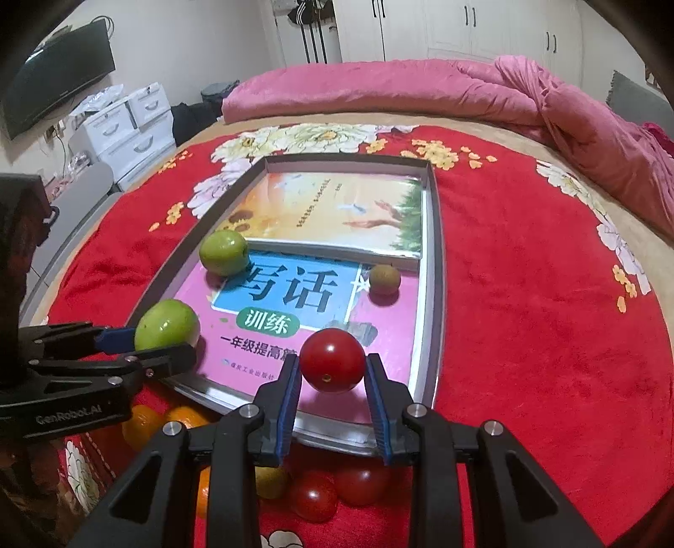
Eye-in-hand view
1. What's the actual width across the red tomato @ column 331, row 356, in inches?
1 in.
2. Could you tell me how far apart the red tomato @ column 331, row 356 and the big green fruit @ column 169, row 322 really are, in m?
0.11 m.
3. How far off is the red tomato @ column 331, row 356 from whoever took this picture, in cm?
11 cm.
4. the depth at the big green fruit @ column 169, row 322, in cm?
14 cm.
